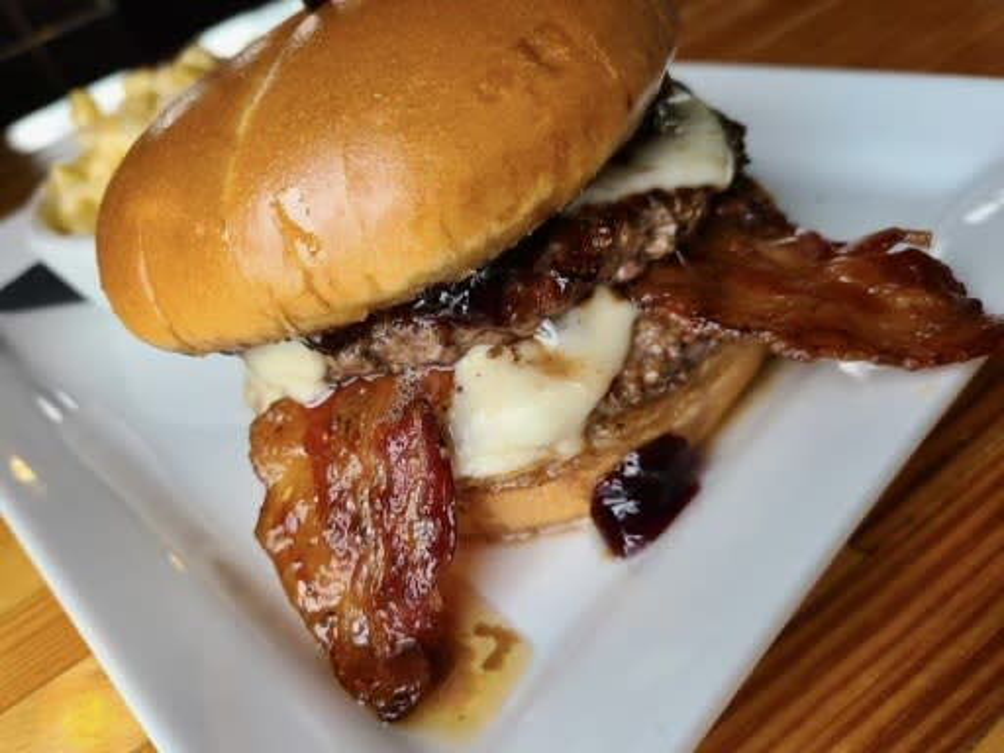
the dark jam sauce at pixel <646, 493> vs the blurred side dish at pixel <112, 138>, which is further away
The blurred side dish.
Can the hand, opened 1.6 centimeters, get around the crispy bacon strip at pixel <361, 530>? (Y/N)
N.
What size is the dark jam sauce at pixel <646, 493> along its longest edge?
2.5 centimeters.
